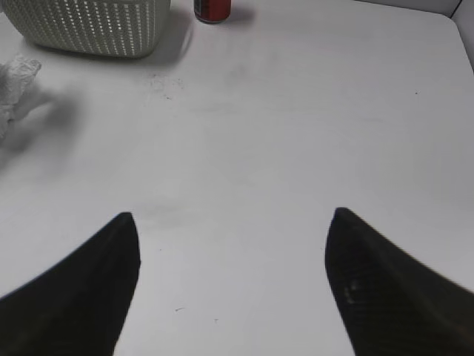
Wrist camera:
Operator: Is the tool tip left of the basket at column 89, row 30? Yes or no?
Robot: no
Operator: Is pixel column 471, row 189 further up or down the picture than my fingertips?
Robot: up
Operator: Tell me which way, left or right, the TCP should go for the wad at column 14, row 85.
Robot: left
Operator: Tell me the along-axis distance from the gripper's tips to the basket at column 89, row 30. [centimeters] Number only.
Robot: 36.4
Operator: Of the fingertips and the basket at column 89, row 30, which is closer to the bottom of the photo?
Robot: the fingertips
